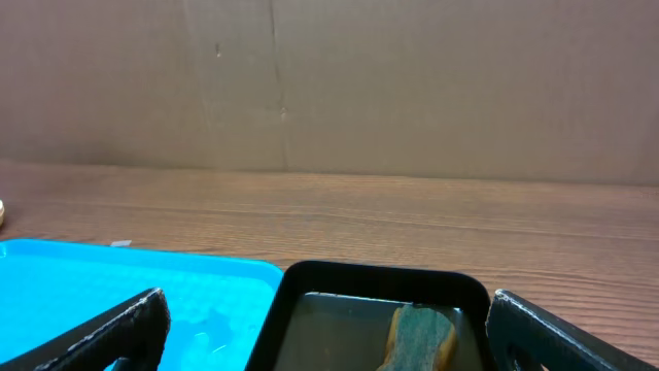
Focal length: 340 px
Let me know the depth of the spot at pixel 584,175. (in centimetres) Roughly 59 cm.
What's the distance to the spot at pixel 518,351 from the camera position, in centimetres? I'd estimate 8 cm.
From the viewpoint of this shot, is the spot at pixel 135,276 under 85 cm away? Yes
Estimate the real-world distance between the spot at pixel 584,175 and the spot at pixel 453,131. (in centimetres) I get 25 cm.
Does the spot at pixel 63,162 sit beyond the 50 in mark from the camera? No
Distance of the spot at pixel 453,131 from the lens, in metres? 0.58 m or so.
